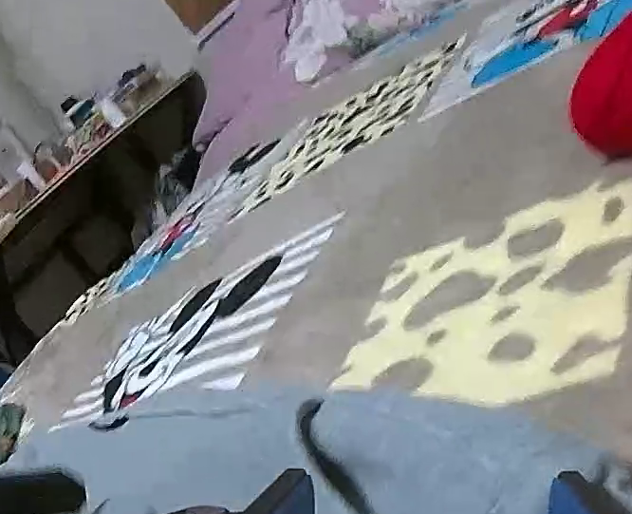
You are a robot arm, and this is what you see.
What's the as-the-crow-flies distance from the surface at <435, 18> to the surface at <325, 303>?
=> 84.1 cm.
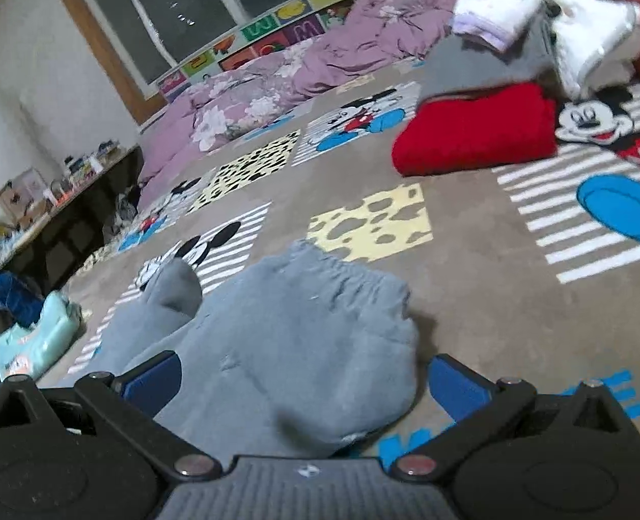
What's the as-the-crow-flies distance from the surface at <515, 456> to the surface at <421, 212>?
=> 33.3 cm.
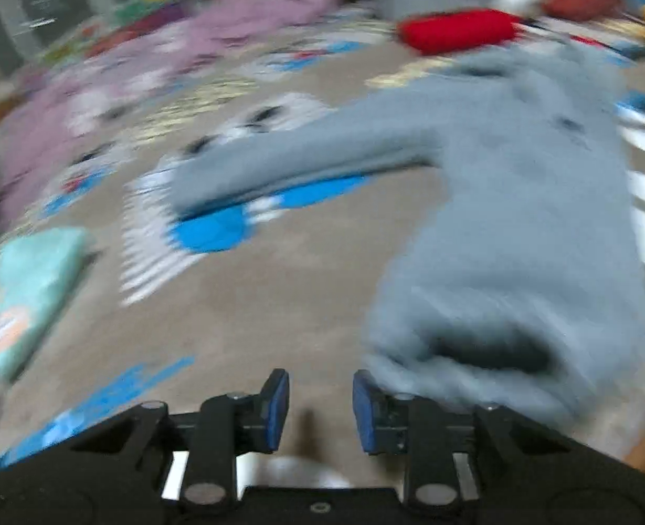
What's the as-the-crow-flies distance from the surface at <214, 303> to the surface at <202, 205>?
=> 13.3 cm.
